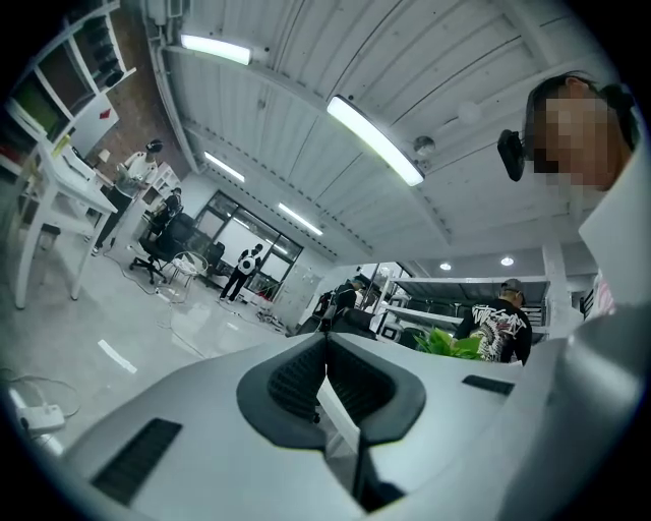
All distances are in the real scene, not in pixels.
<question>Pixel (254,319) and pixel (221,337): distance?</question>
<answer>About 1854 mm.</answer>
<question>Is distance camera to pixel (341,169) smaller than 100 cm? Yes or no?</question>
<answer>No.</answer>
